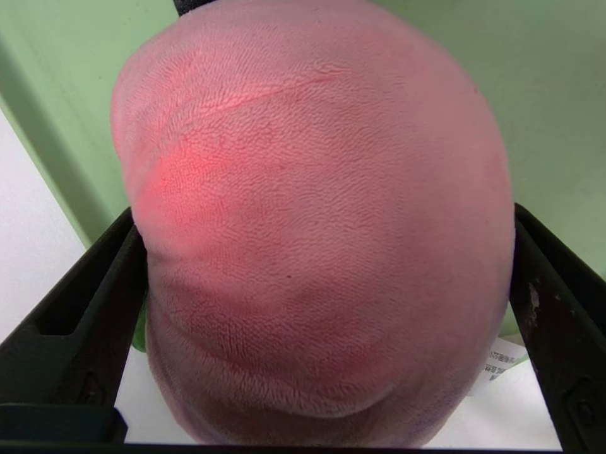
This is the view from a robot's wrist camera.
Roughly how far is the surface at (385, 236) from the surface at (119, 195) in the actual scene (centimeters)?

11.5 centimeters.

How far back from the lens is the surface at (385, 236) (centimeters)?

7.0 centimeters.

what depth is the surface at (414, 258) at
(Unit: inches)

2.8 inches.

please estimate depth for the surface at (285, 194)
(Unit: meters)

0.069 meters.

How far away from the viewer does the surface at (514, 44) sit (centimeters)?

14.2 centimeters.

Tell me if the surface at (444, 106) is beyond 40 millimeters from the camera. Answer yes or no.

Yes.

